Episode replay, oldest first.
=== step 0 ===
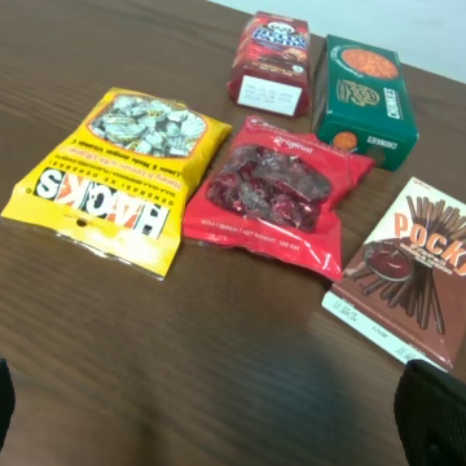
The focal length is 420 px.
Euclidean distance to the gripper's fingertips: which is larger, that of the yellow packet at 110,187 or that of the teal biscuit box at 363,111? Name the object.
the teal biscuit box

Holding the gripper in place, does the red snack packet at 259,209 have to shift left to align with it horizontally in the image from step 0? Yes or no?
yes

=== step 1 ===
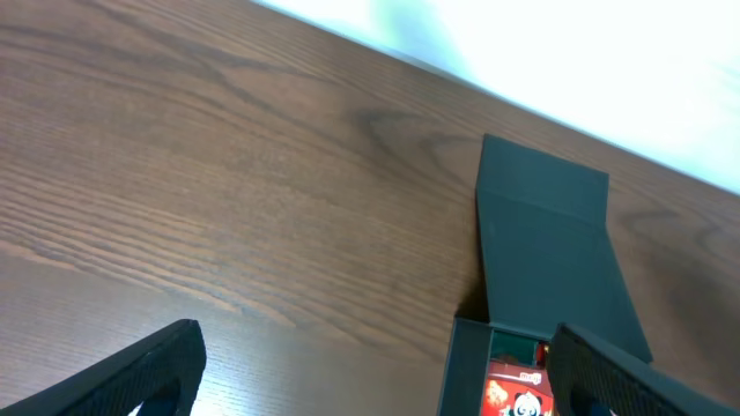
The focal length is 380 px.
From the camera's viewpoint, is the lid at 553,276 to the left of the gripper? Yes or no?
no

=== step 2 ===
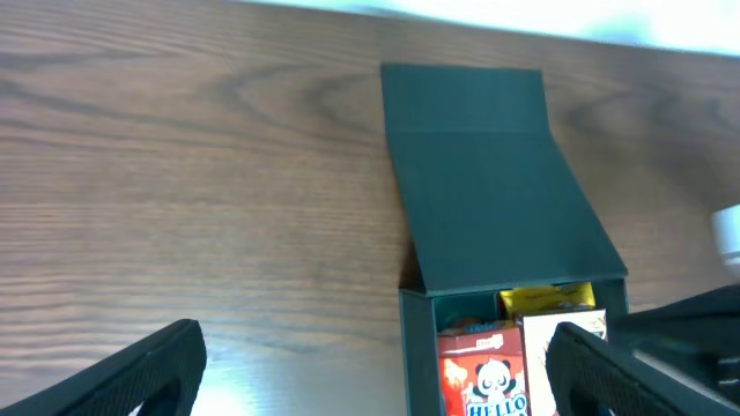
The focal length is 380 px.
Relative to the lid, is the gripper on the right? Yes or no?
no

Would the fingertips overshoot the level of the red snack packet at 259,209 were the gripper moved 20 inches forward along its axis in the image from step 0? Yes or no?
yes

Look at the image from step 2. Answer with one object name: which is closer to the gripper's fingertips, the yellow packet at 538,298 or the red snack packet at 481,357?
the red snack packet

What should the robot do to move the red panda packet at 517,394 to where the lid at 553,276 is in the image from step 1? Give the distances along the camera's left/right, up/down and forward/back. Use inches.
right by 2.8 inches, up by 3.9 inches, forward by 3.0 inches

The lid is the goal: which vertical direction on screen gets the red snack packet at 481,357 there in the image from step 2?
up

